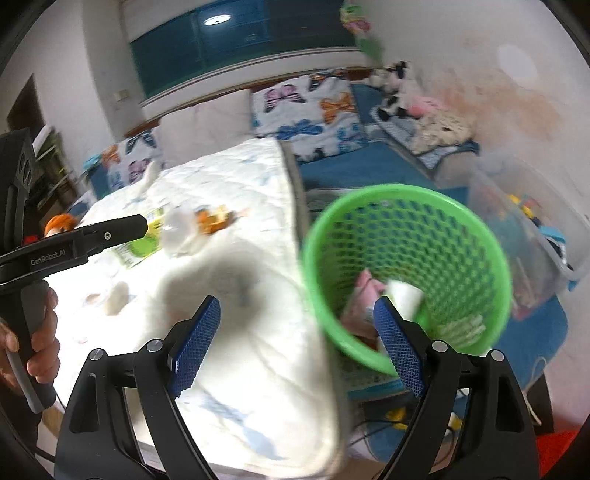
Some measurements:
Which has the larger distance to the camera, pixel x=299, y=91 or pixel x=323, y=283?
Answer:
pixel x=299, y=91
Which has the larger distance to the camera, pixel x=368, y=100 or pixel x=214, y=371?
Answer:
pixel x=368, y=100
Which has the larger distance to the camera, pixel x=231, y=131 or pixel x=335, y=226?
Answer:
pixel x=231, y=131
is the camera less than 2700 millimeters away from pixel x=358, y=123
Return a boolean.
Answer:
true
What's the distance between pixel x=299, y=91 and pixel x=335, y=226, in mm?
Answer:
1027 millimeters
